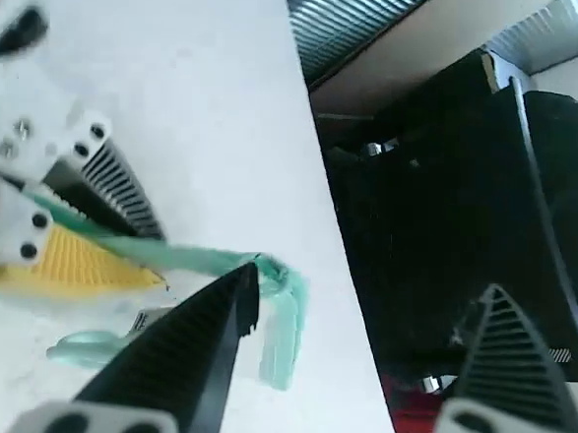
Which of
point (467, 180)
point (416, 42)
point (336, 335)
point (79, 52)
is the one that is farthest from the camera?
point (416, 42)

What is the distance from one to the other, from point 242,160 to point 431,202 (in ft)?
1.319

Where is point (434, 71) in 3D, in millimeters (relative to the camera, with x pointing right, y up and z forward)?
(372, 371, 1136)

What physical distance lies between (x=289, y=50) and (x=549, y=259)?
18.36 inches

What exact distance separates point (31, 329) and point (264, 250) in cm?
23.1

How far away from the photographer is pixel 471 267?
71.6 centimetres

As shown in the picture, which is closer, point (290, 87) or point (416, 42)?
point (290, 87)

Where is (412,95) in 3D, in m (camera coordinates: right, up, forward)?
(0.342, 0.335, 1.234)

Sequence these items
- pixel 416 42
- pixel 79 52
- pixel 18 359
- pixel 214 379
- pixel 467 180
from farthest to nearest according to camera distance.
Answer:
pixel 416 42 > pixel 467 180 > pixel 79 52 > pixel 18 359 > pixel 214 379

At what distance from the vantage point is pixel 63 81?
0.382 metres

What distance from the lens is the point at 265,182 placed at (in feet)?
1.676

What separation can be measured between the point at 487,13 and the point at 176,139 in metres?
0.798

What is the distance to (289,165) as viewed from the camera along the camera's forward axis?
547mm

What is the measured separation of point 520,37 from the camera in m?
1.133

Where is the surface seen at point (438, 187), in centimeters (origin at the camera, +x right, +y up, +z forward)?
(25.5, 4.9, 75.4)

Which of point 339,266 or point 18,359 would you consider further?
point 339,266

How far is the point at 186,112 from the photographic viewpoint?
464mm

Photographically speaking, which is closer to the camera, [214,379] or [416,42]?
[214,379]

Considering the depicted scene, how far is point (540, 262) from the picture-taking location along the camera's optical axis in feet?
2.064

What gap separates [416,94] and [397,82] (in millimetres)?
126

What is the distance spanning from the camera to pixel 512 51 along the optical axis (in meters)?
1.211

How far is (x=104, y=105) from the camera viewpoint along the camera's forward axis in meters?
0.402

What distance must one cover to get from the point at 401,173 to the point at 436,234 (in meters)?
0.129
